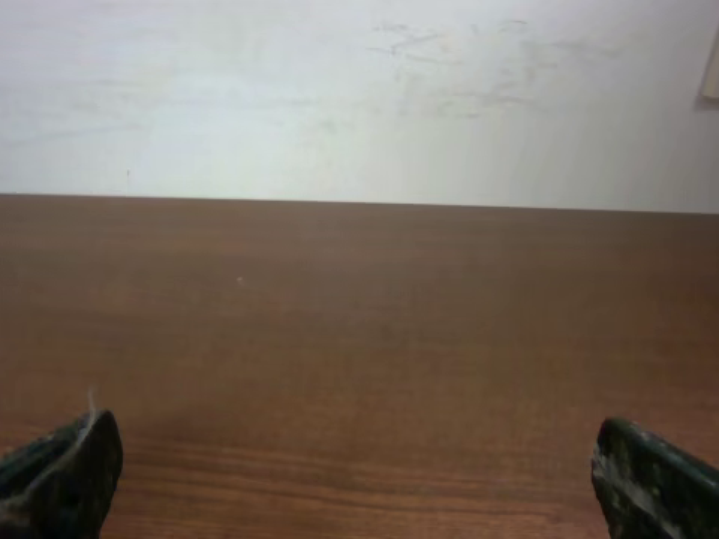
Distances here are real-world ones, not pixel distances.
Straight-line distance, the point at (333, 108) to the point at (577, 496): 46.3 cm.
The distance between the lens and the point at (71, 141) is 61.6 cm.
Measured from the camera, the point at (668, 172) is 58.1 cm away.
